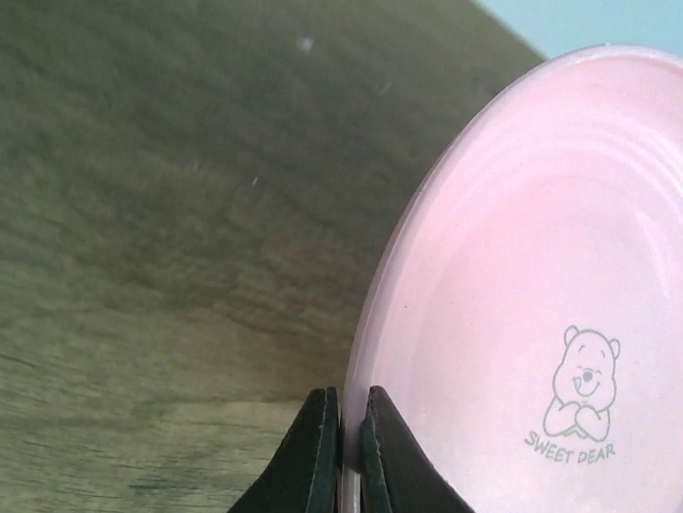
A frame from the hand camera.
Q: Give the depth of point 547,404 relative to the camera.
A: about 0.126 m
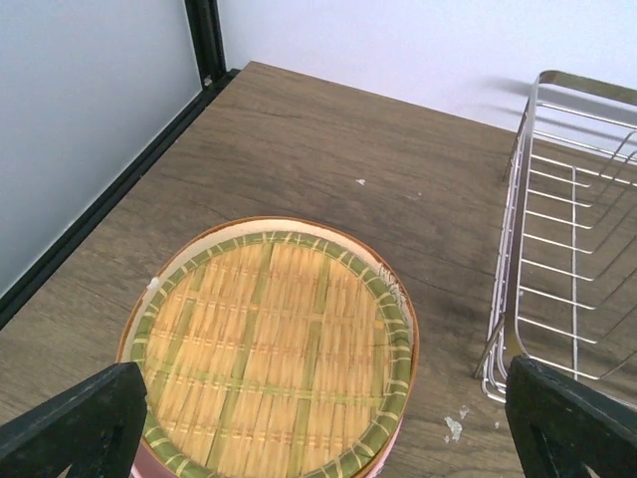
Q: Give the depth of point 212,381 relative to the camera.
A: about 0.247 m
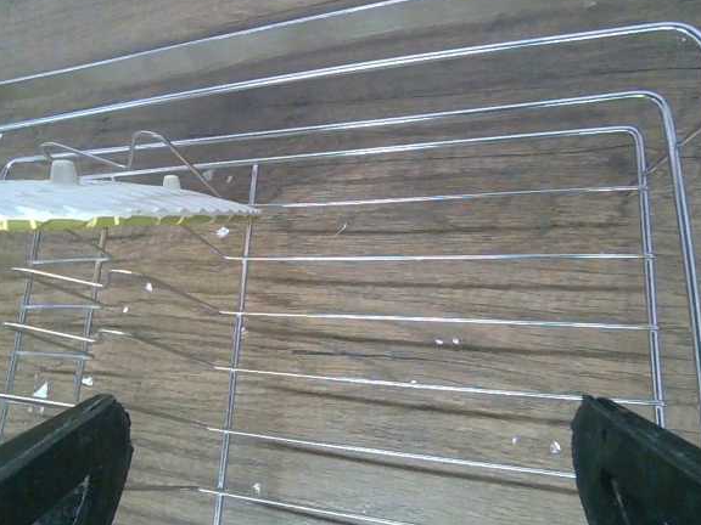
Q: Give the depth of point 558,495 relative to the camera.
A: about 0.213 m
